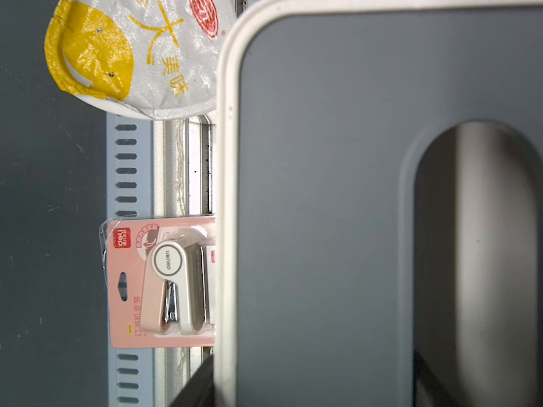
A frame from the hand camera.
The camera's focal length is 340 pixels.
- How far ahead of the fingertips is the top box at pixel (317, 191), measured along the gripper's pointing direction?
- 0.009 m
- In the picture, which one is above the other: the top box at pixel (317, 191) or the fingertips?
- the top box at pixel (317, 191)
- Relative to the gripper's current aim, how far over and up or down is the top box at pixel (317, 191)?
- right by 0.001 m / up by 0.050 m
